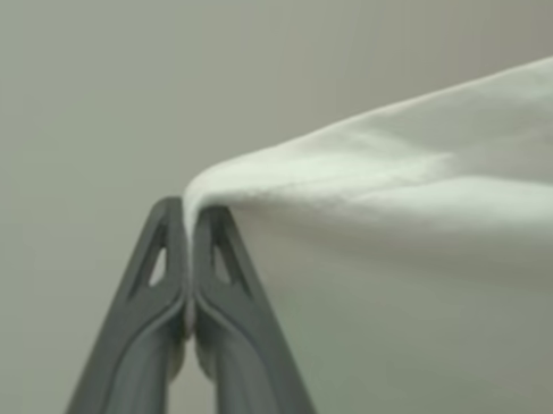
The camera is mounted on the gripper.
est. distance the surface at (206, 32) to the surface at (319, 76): 6.7 centimeters
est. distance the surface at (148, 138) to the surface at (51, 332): 12.8 centimeters
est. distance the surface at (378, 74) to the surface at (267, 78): 5.7 centimeters
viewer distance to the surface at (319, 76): 30.3 centimeters
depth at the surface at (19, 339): 31.0 centimeters
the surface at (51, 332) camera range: 31.1 centimeters
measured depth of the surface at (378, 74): 29.7 centimeters
